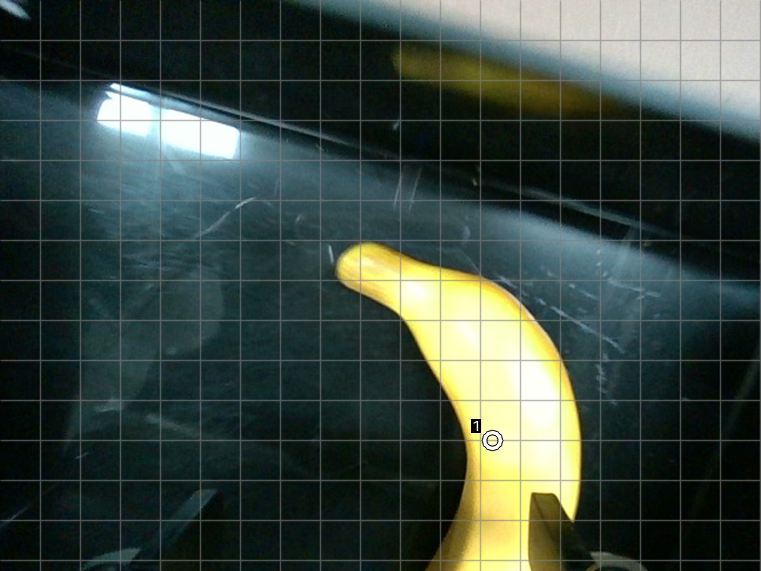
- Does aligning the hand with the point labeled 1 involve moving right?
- yes
